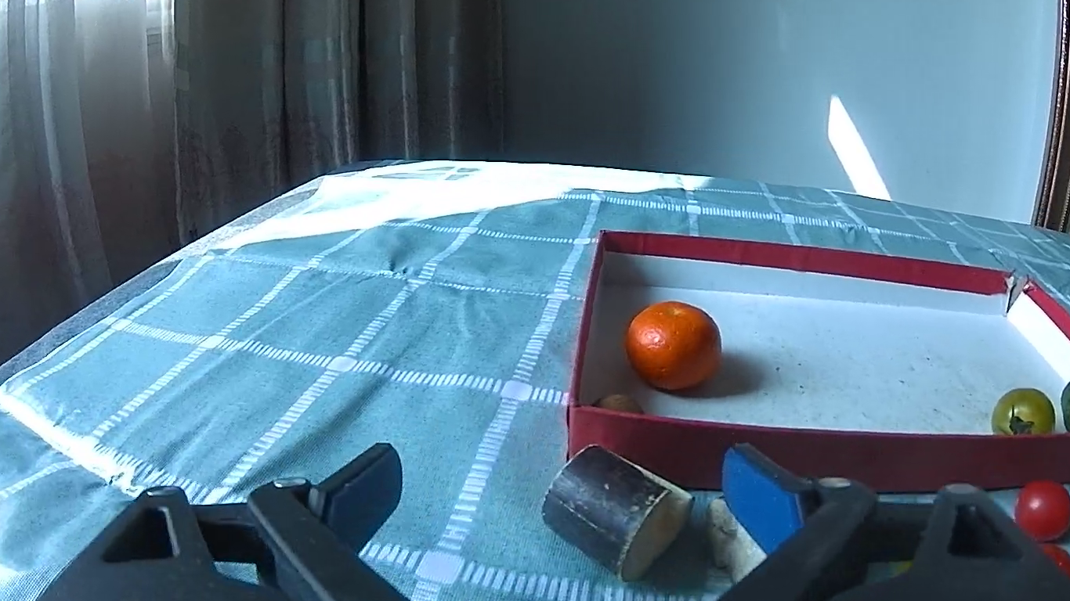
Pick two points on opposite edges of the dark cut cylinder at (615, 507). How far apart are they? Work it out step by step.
Actual size ≈ 3.1 cm
Opposite edges: (583, 553), (643, 469)
Size in pixels = √((643 − 583)² + (553 − 469)²) = 103 px
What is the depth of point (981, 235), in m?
0.547
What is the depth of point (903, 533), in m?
0.079
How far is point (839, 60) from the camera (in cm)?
99.6
